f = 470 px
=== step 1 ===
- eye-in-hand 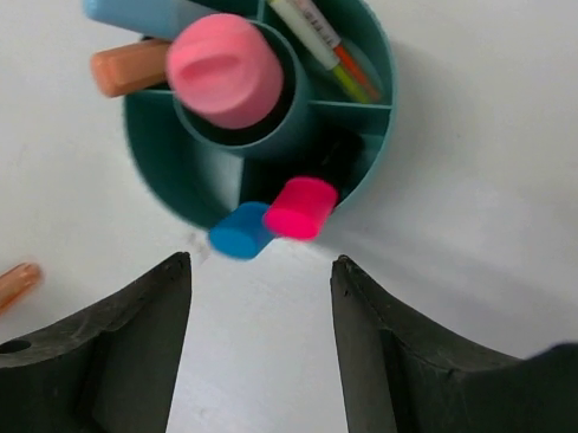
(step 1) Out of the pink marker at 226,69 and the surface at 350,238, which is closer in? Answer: The pink marker at 226,69, I think.
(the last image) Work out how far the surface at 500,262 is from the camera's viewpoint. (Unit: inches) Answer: Roughly 11.8 in from the viewpoint.
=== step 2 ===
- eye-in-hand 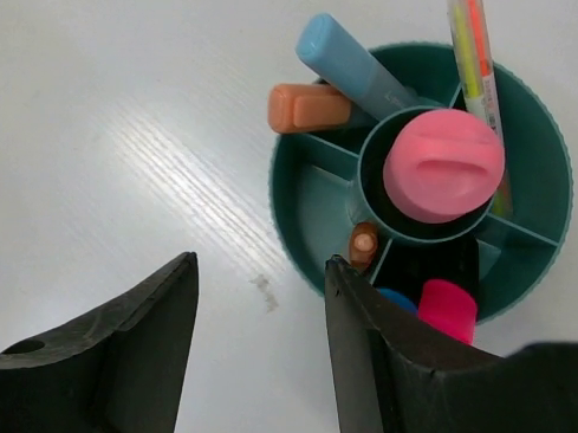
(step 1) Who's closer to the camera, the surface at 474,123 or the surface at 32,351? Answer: It's the surface at 32,351.
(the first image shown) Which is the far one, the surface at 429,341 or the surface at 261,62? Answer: The surface at 261,62, by depth.
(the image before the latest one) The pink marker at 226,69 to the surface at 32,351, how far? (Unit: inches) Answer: It comes to 5.2 in.
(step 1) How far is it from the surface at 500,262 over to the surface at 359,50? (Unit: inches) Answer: Around 6.4 in, point to point.
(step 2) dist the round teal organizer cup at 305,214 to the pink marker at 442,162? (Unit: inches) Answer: About 5.8 in.
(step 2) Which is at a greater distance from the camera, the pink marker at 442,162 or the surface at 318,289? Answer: The surface at 318,289 is the farther one.
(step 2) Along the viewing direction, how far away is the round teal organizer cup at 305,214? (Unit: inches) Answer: I'd estimate 12.1 in.
